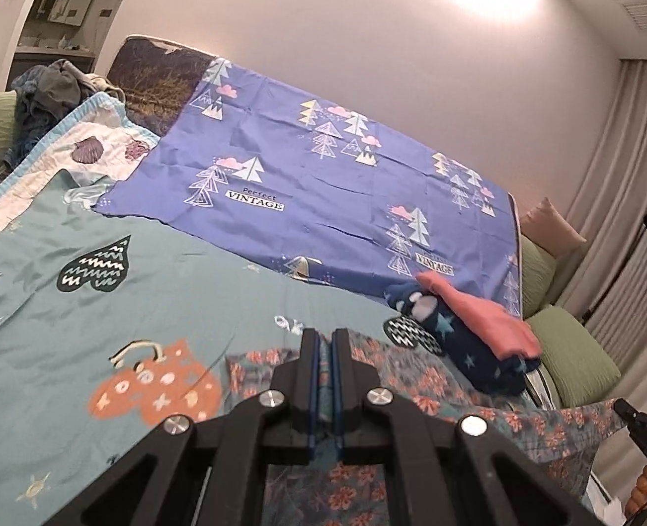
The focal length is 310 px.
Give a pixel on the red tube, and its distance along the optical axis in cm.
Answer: I'd need a view that shows the red tube, and this one doesn't.
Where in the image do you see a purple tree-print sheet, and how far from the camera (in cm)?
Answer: [317, 186], 96.9cm
